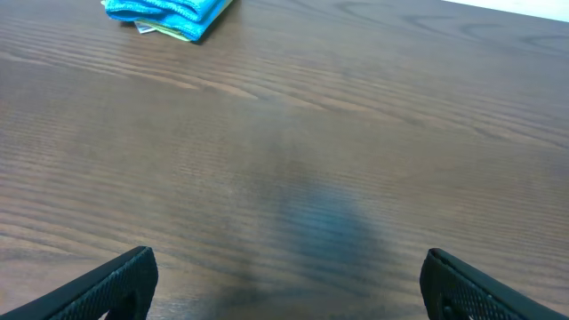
[INFO] planar TCP move to the cloth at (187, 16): Left 0.112 m, up 0.076 m
[INFO] fingertips to the cloth along approach axis: 0.291 m
